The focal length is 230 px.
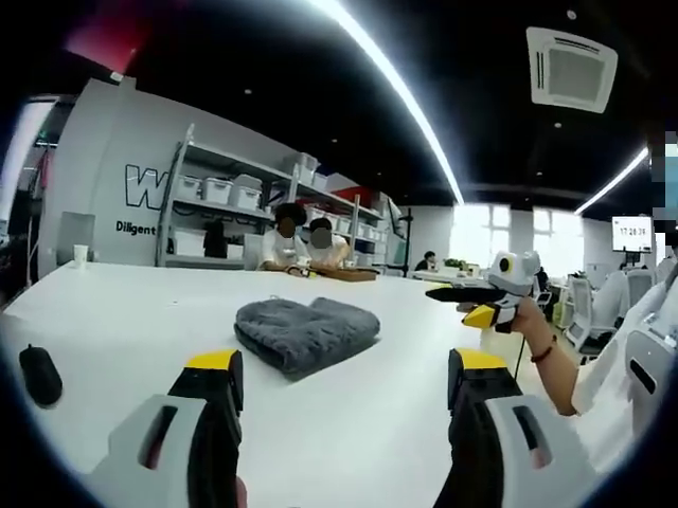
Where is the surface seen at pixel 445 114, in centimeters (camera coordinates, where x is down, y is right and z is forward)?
(-187.9, 138.9, 238.2)

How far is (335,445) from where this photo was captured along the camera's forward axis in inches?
5.77

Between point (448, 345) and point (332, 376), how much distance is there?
286 millimetres

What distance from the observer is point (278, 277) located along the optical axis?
1148mm

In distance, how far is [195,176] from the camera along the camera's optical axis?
2.160m

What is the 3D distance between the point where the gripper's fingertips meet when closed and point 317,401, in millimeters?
152

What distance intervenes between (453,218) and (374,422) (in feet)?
20.119

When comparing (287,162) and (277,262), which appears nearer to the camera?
(277,262)

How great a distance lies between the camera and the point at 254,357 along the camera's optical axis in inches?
11.55

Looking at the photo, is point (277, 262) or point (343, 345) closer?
point (343, 345)

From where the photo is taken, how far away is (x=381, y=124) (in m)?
2.824

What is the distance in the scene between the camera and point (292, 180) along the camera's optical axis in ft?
8.891

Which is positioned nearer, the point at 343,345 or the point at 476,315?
the point at 476,315

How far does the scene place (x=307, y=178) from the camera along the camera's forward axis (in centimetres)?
302.6

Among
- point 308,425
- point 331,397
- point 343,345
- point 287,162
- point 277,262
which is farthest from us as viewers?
point 287,162

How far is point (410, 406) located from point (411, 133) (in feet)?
11.652

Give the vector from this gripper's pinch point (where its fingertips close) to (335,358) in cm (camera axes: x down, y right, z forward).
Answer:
(11.2, -0.9, 19.8)

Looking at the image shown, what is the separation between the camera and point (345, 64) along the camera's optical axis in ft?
5.590

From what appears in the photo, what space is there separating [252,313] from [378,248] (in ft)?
16.489

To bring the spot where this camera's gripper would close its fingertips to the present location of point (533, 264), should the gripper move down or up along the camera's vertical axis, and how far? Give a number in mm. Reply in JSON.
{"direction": "up", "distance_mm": 33}

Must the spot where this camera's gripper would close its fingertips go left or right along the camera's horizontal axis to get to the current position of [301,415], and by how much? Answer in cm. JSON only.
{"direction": "left", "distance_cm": 4.0}

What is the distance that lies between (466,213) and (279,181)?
15.759 feet

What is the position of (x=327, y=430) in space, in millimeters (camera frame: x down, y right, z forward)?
(171, -14, 167)

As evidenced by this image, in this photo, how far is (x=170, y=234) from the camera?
1.895 m

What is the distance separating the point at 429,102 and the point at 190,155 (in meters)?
2.902

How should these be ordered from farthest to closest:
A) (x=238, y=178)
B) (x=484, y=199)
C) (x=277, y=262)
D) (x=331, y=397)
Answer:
(x=484, y=199) → (x=238, y=178) → (x=277, y=262) → (x=331, y=397)

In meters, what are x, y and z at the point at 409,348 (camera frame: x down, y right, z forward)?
(0.189, 0.132, 0.403)
